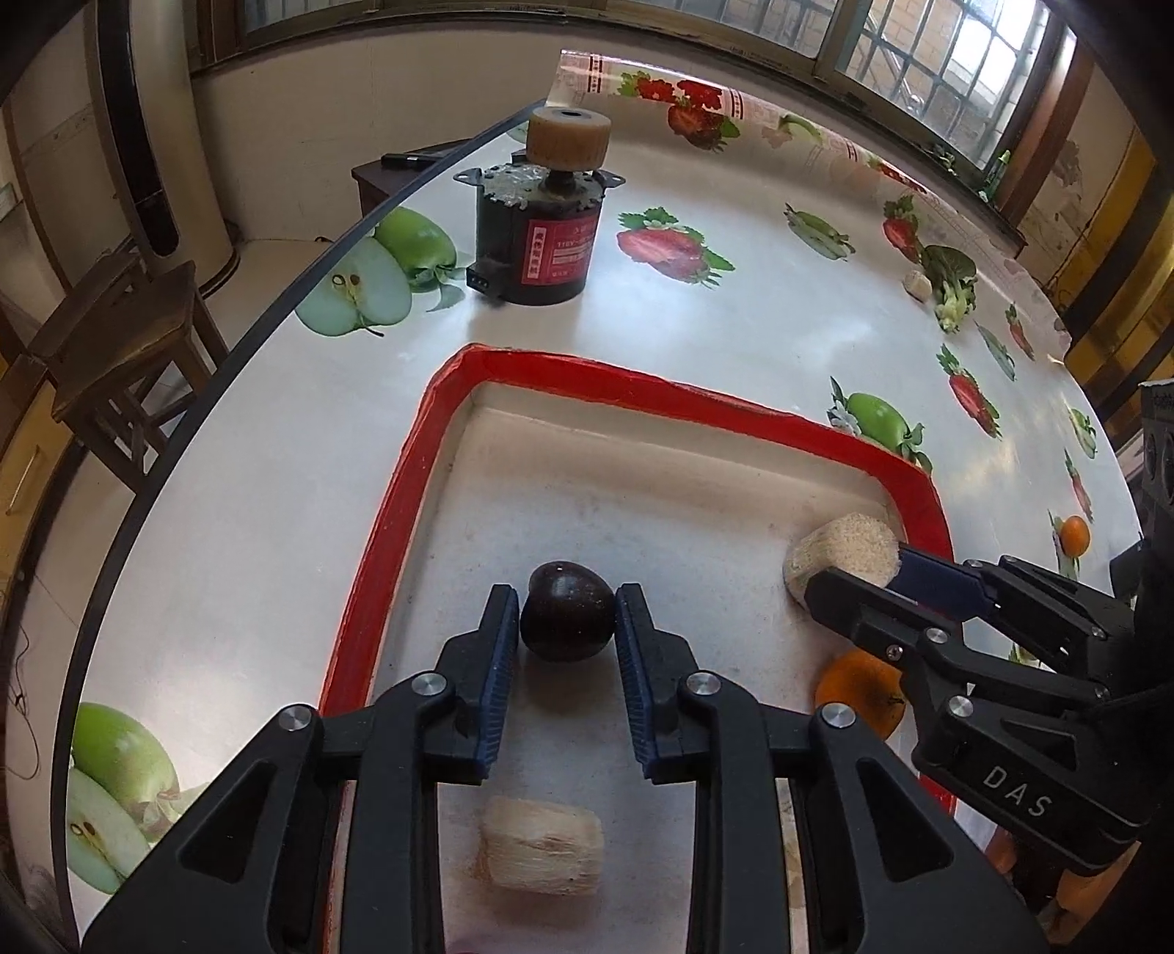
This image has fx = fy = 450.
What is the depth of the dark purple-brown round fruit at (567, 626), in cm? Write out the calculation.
Actual span ≈ 2.8 cm
Opposite edges: (567, 561), (567, 663)
Span in pixels = 663 − 561 = 102 px
Distance from the camera = focal length × actual span / span in pixels = 450 × 2.8 / 102 = 12.4 cm
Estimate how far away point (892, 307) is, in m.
0.280
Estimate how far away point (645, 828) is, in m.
0.104
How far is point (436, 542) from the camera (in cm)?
14.1
